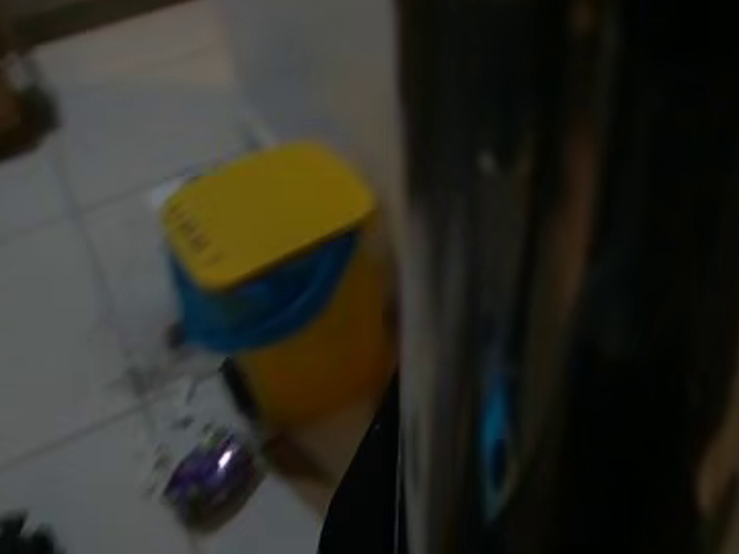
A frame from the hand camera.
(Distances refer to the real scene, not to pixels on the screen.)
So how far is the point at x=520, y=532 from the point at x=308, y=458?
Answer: around 97.0 cm
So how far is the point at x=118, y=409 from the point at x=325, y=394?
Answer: around 30.7 cm
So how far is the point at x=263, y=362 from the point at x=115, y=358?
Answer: around 33.6 cm
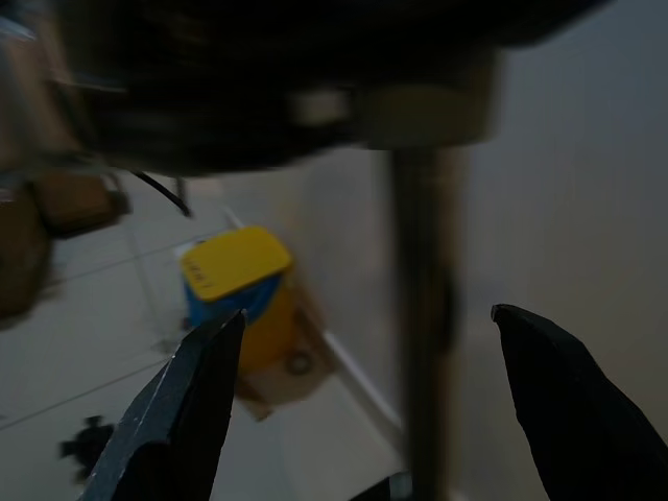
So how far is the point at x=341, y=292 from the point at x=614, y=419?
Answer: around 77.0 cm
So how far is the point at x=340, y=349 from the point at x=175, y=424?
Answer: around 88.1 cm
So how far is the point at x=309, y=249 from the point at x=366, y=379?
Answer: around 29.4 cm
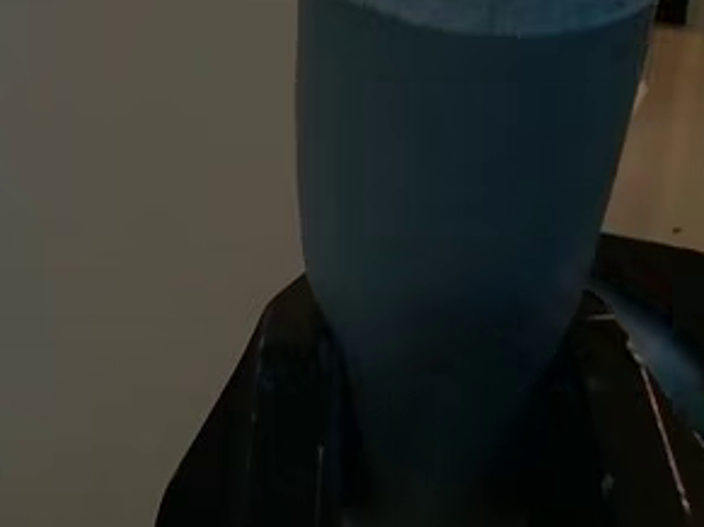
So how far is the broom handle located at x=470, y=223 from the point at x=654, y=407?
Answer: around 2.2 cm
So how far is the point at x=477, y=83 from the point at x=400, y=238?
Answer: around 1.4 cm
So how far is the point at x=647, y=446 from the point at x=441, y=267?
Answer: around 2.0 cm
